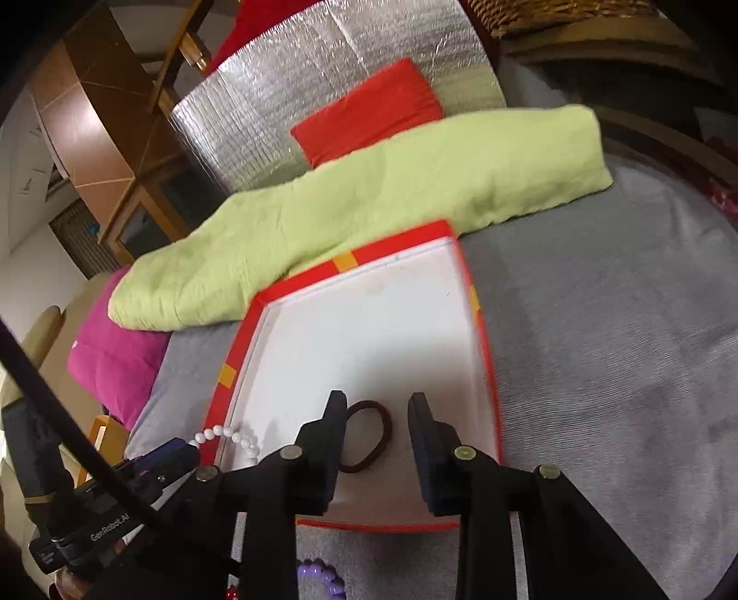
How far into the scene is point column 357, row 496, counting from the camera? 0.158 m
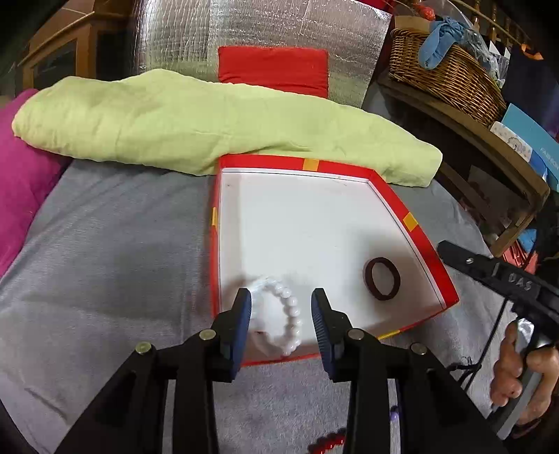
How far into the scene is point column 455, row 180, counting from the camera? 0.611 m
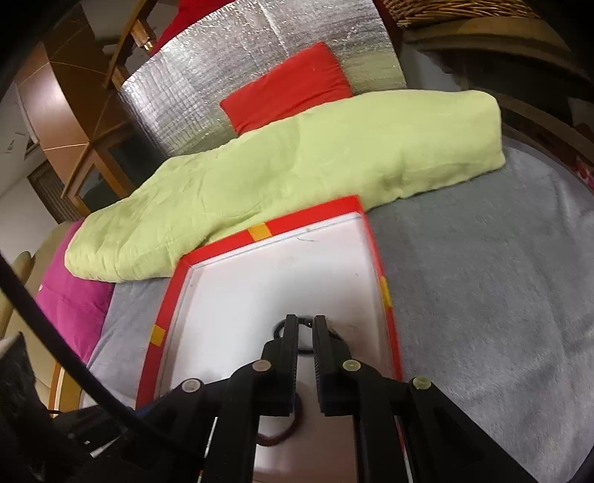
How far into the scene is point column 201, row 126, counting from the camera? 0.711 m
